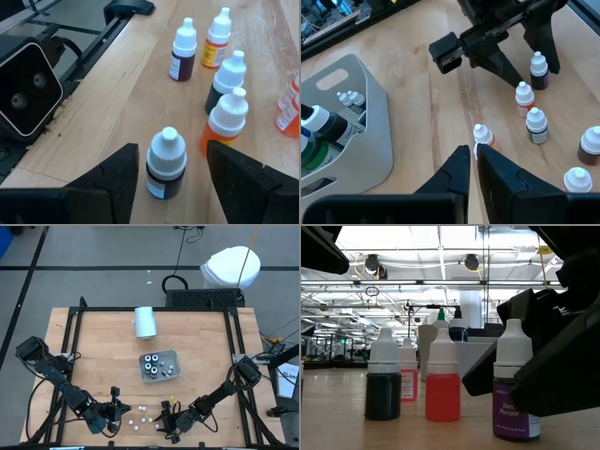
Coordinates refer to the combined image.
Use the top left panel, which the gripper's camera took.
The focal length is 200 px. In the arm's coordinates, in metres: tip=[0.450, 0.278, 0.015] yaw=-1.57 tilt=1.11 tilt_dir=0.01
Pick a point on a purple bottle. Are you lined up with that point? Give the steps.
Purple bottle: pixel (166, 163)
Spot straight below the gripper: (172, 161)
Gap right in the picture ≈ -0.005 m
Gap up in the picture ≈ -0.022 m
Picture right, in the arm's axes = (cos(yaw), sin(yaw)) = (cos(-1.57), sin(-1.57)) = (0.001, -1.000)
Picture up, in the arm's axes = (-sin(yaw), cos(yaw)) = (1.000, 0.001)
Move = gap right * picture right + gap up * picture up = -0.005 * (0.001, -1.000) + (-0.022) * (1.000, 0.001) = (-0.022, 0.005) m
Target = tip + move = (0.450, 0.278) + (-0.022, 0.005) = (0.428, 0.283) m
Distance to move = sqrt((-0.022)^2 + 0.005^2) = 0.023 m
Lined up (within 0.02 m)? 0.023 >= 0.02, so no
